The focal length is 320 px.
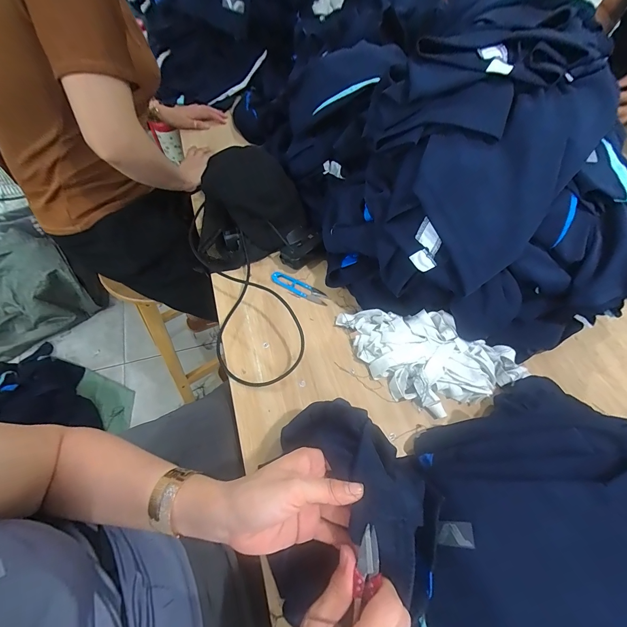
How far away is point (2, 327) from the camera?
48.94 inches

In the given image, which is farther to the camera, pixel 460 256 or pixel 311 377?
pixel 311 377

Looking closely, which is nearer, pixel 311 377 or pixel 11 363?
pixel 311 377

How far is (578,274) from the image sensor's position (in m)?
0.466

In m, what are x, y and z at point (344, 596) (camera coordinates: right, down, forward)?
(0.023, 0.209, 0.236)

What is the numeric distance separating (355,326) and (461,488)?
28.2 cm

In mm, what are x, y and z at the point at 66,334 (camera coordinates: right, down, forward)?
(-999, 84, 1291)

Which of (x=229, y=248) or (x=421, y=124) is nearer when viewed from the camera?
(x=421, y=124)

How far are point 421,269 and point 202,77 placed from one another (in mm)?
802

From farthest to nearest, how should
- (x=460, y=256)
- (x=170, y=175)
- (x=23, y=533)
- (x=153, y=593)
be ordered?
(x=170, y=175)
(x=460, y=256)
(x=153, y=593)
(x=23, y=533)

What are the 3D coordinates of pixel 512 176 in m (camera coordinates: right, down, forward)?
(0.256, -0.176, 0.411)

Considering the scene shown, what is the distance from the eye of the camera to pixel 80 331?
1.309 metres

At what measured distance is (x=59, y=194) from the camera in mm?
560

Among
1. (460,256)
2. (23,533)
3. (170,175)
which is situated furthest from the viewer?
(170,175)

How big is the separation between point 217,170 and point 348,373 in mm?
485

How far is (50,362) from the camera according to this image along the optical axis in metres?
1.211

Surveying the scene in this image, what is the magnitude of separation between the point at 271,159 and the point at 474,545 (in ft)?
2.254

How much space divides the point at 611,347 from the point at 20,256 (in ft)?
6.029

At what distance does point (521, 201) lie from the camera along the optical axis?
16.06 inches

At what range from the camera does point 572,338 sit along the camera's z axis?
0.588 meters

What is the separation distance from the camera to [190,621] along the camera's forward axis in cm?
30.5

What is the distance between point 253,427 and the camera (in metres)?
0.481

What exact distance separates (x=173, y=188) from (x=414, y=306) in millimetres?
523
